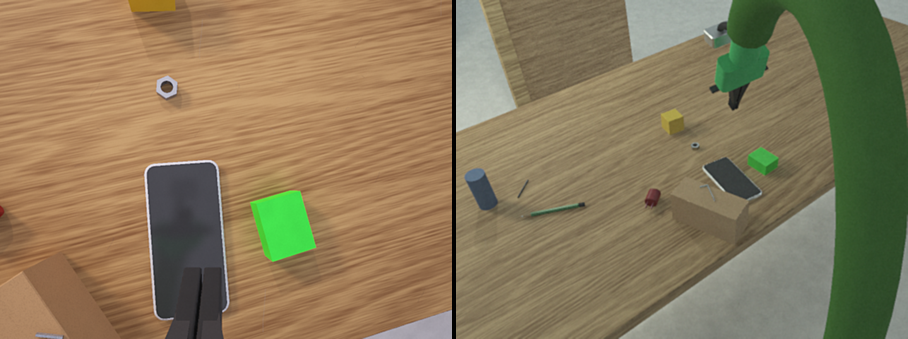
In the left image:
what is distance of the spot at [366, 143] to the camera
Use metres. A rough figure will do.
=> 0.35 metres
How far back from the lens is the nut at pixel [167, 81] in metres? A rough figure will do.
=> 0.32 metres
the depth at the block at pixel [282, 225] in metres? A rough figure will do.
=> 0.30 metres
